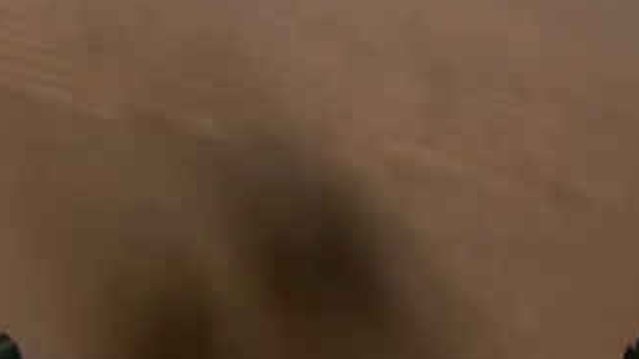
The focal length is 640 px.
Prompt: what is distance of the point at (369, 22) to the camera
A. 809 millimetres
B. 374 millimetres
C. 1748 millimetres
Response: B.

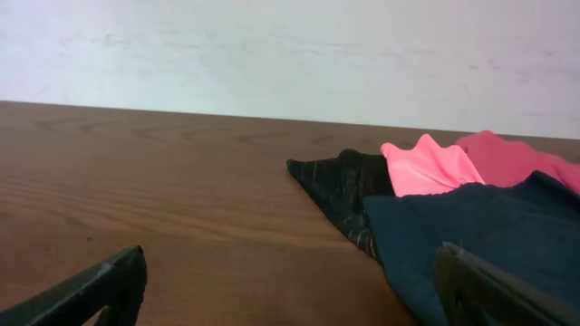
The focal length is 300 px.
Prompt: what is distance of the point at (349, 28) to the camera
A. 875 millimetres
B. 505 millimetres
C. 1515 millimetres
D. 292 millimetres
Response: B.

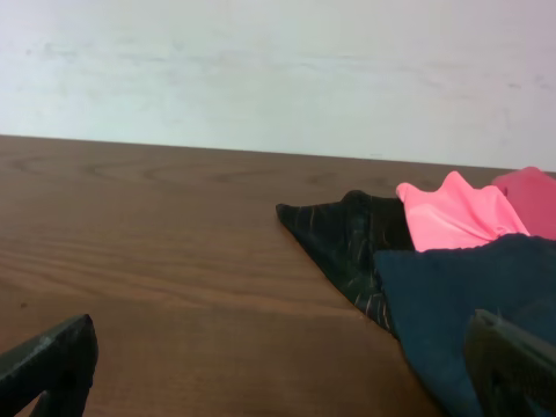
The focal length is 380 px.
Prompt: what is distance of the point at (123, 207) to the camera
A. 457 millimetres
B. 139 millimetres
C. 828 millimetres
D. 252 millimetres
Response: A.

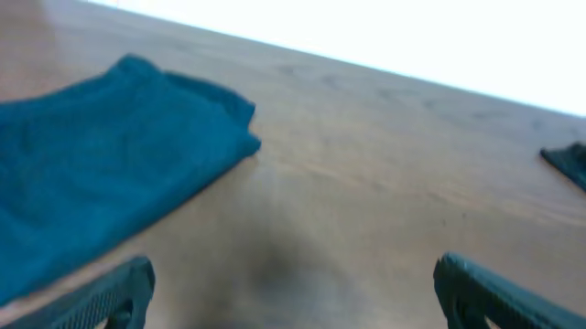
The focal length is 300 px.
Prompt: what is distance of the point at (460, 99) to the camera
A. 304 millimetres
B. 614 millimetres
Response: B.

